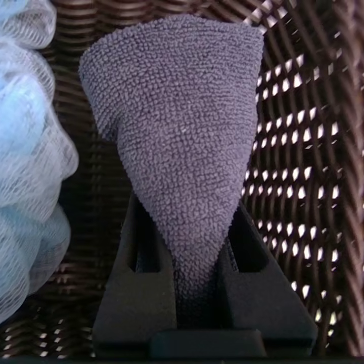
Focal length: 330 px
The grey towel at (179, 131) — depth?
0.088 m
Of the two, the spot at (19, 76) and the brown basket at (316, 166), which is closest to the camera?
the spot at (19, 76)
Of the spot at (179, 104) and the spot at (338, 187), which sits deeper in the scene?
the spot at (338, 187)
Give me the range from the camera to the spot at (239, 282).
0.081 m
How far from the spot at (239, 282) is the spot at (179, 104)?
0.048 m
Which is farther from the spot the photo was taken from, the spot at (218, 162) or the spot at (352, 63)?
the spot at (352, 63)
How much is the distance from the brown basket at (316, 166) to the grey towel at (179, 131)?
0.073 m
